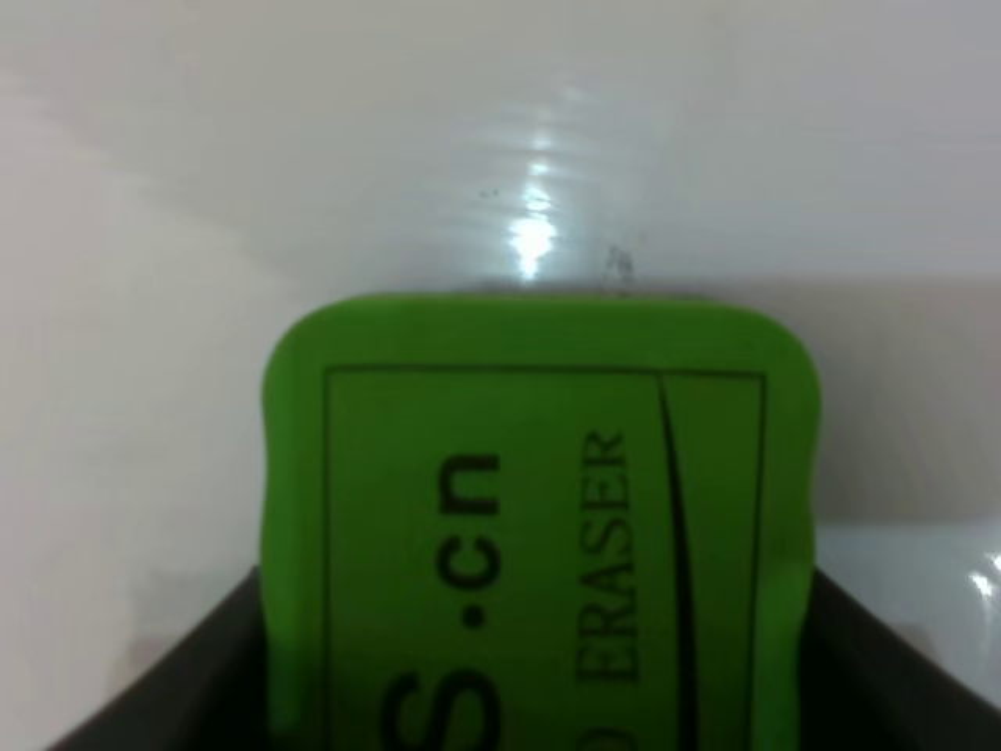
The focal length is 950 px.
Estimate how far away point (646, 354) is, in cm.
9.3
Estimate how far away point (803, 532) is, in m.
0.095
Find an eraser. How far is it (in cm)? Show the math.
Location: (540, 518)
Opposite edges: (261, 523), (810, 523)
Size in the image = 810 − 261 = 549 px
True size ≈ 5.4 cm
Distance from the camera = focal length × true size ÷ size in the image = 950 × 5.4 ÷ 549 = 9.3 cm
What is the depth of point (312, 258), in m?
0.118
